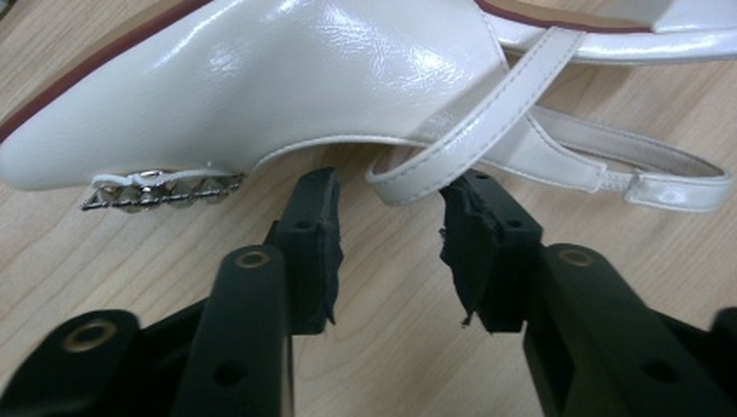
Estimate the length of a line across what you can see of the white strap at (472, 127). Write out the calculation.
Real span ≈ 6.1 cm
Edge pixels: (382, 197), (580, 44)
Apparent span = sqrt((580 - 382)^2 + (197 - 44)^2) = 250 px
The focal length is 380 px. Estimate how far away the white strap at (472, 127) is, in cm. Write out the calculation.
Depth = focal length * real span / apparent span = 380 * 6.1 / 250 = 9.3 cm
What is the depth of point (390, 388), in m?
0.154
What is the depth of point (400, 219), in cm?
15.2
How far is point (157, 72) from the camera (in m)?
0.083
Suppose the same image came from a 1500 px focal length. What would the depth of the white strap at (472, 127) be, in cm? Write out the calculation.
Depth = focal length * real span / apparent span = 1500 * 6.1 / 250 = 36.6 cm
